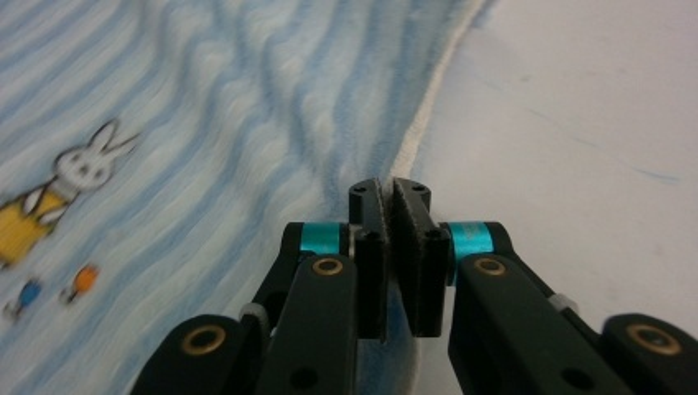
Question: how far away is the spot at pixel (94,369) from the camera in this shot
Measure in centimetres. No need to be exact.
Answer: 8

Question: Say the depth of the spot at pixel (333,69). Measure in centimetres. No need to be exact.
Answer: 14

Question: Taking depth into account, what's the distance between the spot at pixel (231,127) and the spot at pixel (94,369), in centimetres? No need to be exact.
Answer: 8

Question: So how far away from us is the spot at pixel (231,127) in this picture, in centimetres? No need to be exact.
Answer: 12

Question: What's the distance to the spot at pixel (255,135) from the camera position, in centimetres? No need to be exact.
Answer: 12

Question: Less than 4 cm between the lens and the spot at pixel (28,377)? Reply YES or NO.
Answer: NO

